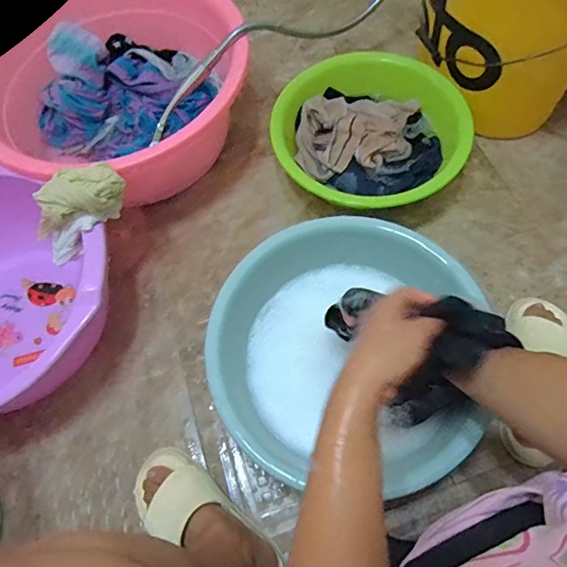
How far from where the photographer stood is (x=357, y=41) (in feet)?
3.238

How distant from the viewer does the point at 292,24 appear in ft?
3.331

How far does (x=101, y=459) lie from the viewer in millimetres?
688

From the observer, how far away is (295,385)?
0.691 metres

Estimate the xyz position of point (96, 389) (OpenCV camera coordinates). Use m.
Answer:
(-0.293, 0.166, 0.724)

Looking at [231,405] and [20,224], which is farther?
[20,224]

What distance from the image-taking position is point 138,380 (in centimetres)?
73.1

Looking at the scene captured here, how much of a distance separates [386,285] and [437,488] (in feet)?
0.985

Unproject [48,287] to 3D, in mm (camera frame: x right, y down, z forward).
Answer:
(-404, 7, 795)

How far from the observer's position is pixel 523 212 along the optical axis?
0.810 meters

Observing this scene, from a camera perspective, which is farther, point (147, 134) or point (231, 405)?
point (147, 134)

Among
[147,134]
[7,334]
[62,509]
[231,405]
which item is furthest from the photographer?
[147,134]

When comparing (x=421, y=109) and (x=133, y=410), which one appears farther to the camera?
(x=421, y=109)

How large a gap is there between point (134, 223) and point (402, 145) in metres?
0.505

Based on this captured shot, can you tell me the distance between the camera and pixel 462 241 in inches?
31.25

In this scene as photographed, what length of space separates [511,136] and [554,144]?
79mm

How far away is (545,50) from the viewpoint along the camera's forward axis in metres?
0.678

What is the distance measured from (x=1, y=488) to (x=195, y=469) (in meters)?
0.283

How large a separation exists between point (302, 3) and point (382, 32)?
0.211 metres

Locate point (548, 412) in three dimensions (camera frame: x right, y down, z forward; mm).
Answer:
(214, 105, 373)

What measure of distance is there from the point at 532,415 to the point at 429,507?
325mm

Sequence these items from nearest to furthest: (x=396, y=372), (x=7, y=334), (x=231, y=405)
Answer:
(x=396, y=372) → (x=231, y=405) → (x=7, y=334)

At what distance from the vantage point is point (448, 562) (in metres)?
0.334
